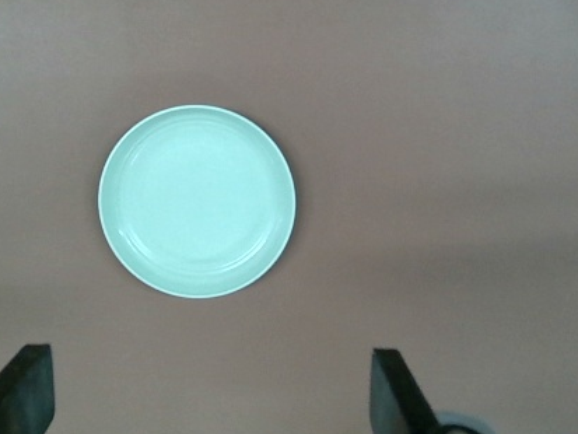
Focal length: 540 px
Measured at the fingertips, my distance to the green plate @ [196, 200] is 0.407 m.
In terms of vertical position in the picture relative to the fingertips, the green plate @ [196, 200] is further up.
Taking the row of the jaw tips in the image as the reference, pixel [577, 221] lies above it.
